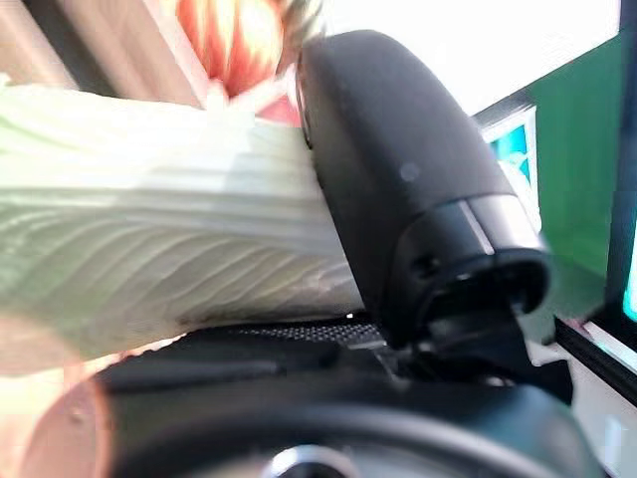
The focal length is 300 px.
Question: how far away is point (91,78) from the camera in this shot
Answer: From where the picture was taken, point (91,78) is about 330 mm away.

